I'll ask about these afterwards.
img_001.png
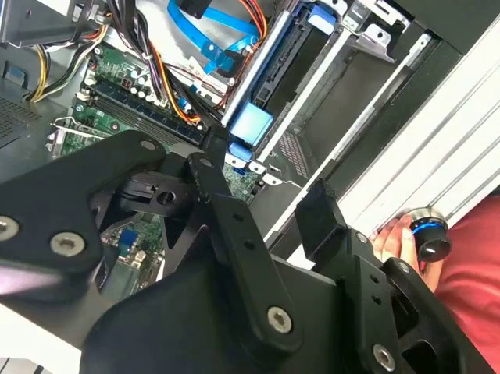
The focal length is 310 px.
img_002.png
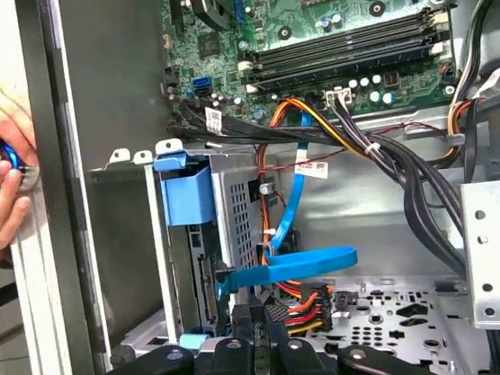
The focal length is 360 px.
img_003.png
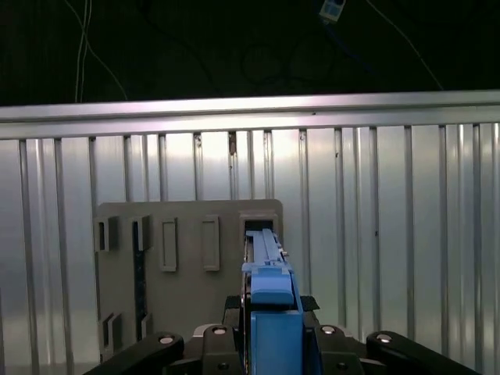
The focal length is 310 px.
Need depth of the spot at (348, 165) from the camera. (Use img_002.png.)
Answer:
Its depth is about 318 millimeters.
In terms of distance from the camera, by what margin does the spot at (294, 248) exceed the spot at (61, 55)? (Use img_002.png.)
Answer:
The gap is 100 millimeters.
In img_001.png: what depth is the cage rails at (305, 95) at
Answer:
Looks like 215 millimeters.
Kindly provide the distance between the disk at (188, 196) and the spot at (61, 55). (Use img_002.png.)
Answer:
Looks like 113 millimeters.
